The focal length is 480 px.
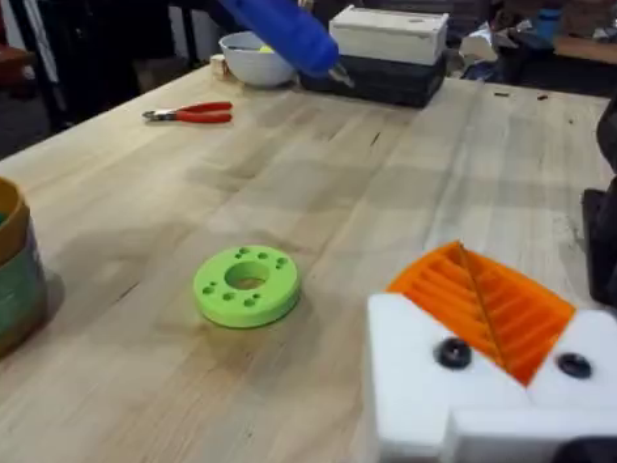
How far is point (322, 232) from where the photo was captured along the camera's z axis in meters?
0.49

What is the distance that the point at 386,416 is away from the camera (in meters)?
0.09

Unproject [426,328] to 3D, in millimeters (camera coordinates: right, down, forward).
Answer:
(29, 24, 116)

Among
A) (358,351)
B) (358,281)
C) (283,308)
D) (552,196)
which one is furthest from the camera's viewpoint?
(552,196)

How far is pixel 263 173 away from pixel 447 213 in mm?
231

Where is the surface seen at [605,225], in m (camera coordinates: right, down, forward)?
(0.281, -0.006, 0.429)

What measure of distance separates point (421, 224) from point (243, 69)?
0.48 metres

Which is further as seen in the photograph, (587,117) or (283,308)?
(587,117)

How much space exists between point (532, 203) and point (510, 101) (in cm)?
35.1

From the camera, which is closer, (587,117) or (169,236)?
(169,236)

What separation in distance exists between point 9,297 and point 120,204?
0.687 feet

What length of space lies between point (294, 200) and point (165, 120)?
0.31 m

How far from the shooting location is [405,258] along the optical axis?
0.45 m

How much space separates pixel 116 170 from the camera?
611mm

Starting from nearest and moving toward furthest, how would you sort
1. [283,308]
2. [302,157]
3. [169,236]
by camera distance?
[283,308]
[169,236]
[302,157]

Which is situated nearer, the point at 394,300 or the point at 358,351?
the point at 394,300

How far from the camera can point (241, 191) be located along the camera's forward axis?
0.56 m

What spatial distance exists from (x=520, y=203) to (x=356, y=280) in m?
0.24

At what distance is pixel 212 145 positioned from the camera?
2.198 ft

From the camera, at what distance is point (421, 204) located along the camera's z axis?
0.54 metres

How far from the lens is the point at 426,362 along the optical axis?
104 millimetres

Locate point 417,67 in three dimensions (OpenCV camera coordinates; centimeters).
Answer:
(18.0, -26.9, 77.3)

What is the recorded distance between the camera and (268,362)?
1.167 ft
